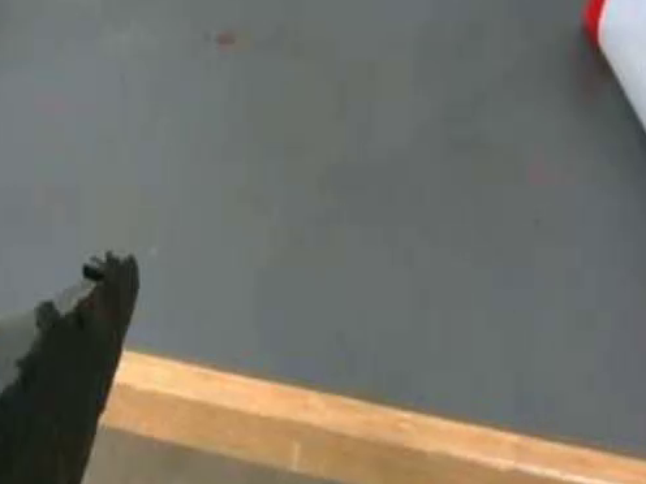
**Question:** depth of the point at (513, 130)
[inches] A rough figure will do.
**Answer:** 13 inches.

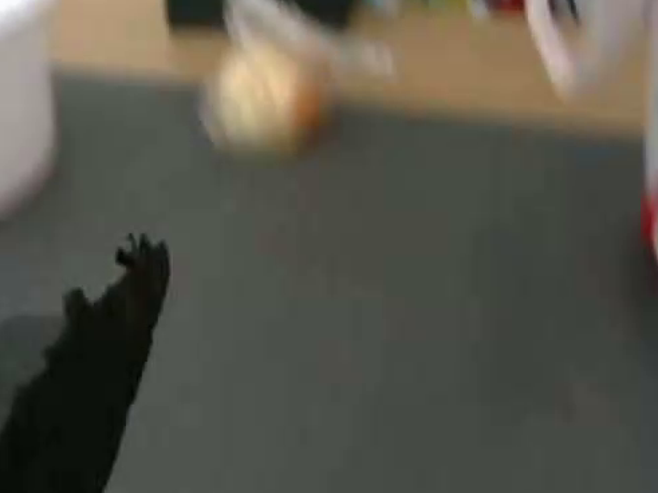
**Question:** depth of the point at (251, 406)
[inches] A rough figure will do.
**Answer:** 12 inches.

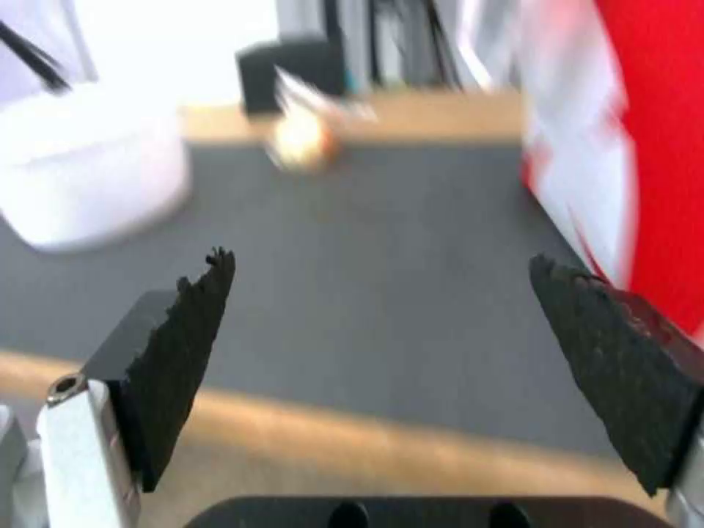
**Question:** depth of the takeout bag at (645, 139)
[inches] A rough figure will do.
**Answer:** 7 inches.

